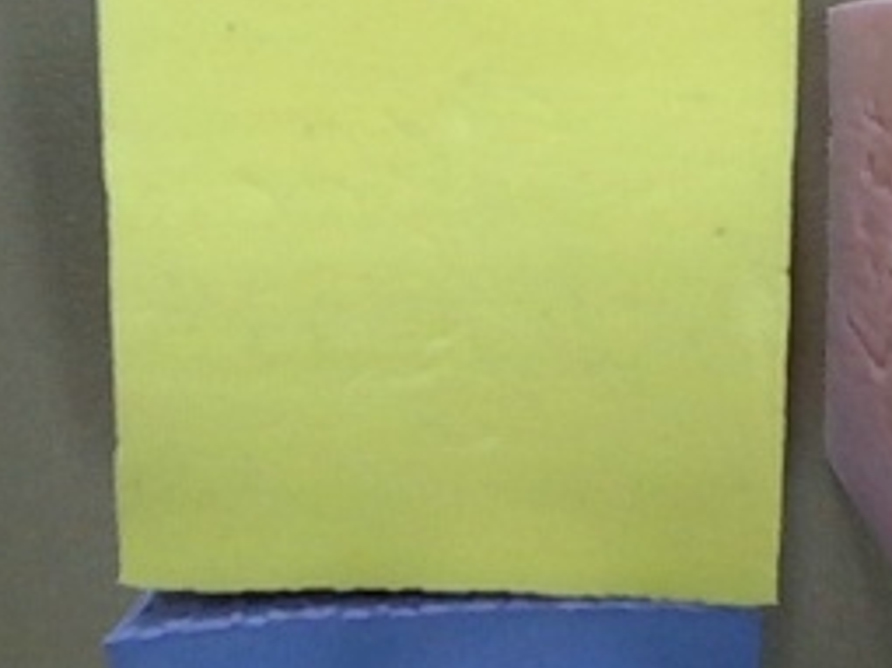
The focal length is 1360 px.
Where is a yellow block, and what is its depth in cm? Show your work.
Position in the image: (449, 166)
Edge pixels: (115, 253), (786, 257)
Apparent size = √((786 − 115)² + (257 − 253)²) = 671 px
Actual size ≈ 5.7 cm
Distance from the camera = focal length × actual size ÷ apparent size = 1360 × 5.7 ÷ 671 = 11.6 cm
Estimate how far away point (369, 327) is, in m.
0.117
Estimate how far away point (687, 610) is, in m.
0.124
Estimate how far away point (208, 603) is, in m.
0.126
